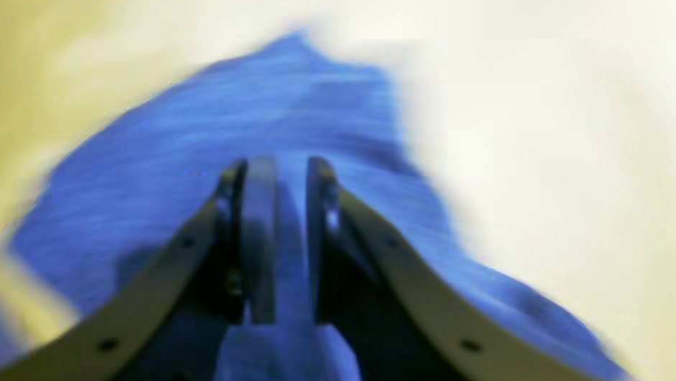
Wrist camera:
Measured from the camera, the T-shirt at 282,112 is 18.8cm away.
Measured in 3D, the distance from the T-shirt at 282,112 to the spot at 636,169 is 17.7cm.
Seen from the camera, the spot at 206,3 lies at a depth of 19.6cm.
The distance from the camera to the spot at 350,85 is 19.5cm.
The estimated depth of the spot at 439,80 from the camera is 20.0cm.
As the crow flies, the spot at 203,44 to the spot at 350,85 is 7.6cm.
